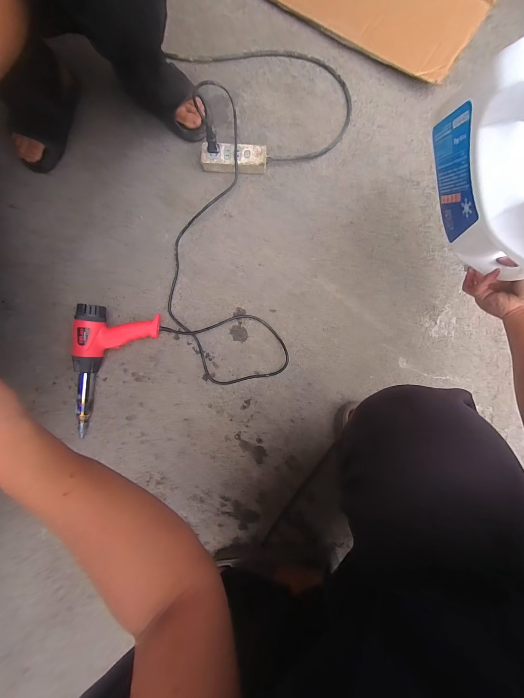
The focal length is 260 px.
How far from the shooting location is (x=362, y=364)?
62.3 cm

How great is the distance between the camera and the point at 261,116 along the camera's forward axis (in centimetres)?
63.8

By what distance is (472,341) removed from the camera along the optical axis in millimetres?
638

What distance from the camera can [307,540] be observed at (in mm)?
603

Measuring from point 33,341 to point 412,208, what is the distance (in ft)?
3.051

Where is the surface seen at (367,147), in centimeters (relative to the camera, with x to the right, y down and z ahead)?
(26.1, -49.9, 64.0)

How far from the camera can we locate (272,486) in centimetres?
60.3

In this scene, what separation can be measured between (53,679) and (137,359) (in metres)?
0.674

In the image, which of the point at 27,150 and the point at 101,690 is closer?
the point at 101,690

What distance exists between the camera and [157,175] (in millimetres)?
620

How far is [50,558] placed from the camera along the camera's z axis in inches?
20.67

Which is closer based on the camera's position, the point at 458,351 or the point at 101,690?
the point at 101,690

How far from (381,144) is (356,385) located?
1.962 ft

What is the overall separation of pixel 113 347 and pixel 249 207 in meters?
0.460

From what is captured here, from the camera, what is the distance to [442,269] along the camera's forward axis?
25.08 inches

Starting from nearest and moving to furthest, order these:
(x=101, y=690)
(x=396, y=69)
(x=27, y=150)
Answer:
(x=101, y=690) → (x=27, y=150) → (x=396, y=69)

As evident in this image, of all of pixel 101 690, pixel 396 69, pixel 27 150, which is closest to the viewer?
pixel 101 690

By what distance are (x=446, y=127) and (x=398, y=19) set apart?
47.8 centimetres

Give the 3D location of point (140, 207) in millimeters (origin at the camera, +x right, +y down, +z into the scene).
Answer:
(-290, -338, 617)

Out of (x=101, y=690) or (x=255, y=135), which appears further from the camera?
(x=255, y=135)

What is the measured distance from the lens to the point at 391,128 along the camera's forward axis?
642mm

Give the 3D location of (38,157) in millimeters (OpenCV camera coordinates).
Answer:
(-503, -433, 584)

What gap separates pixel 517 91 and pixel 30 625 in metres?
1.168
